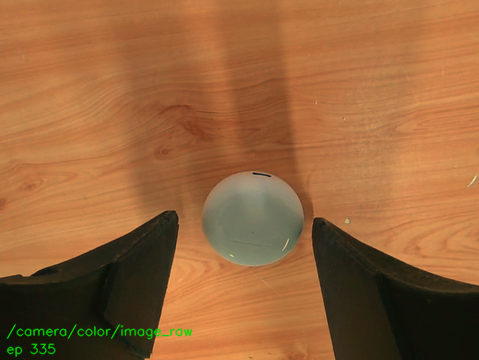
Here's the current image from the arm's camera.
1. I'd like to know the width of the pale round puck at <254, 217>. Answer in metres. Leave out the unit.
0.048
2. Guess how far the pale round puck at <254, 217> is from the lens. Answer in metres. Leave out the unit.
0.133
